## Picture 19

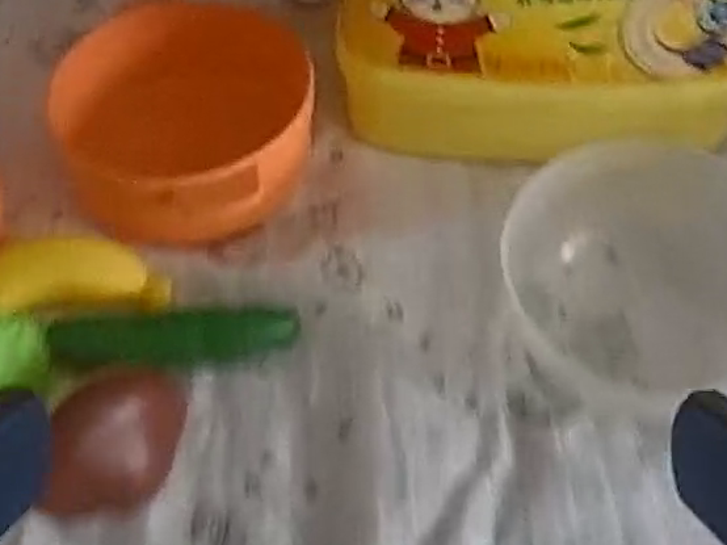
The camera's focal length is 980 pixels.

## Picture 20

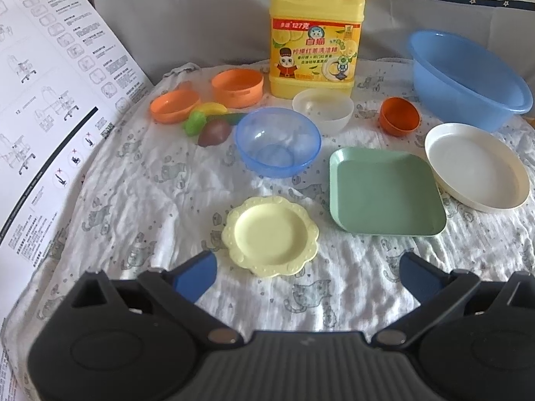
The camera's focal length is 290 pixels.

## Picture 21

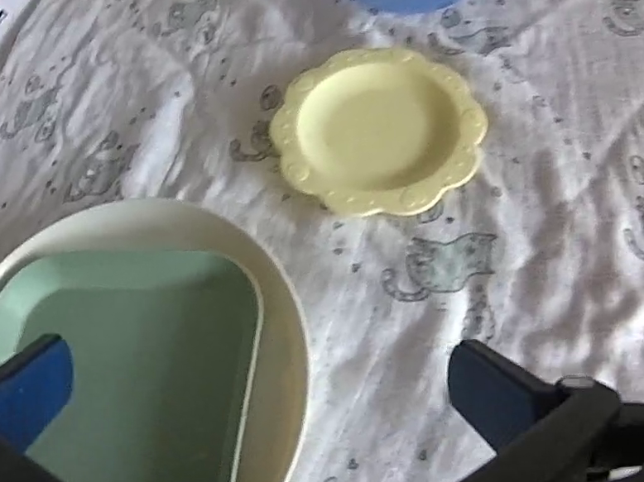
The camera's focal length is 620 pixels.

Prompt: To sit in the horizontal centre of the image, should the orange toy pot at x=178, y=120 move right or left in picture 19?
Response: right

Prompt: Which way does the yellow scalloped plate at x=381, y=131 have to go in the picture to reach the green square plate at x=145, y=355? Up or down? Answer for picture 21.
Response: down

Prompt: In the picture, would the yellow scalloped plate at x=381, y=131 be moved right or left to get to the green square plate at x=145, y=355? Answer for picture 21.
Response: left

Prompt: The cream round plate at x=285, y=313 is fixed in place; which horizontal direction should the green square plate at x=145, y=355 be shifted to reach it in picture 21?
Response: right

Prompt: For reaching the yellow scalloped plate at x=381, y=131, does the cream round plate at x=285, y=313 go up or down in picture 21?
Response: up

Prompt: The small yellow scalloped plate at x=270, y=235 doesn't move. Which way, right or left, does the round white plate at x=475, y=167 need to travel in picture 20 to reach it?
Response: left

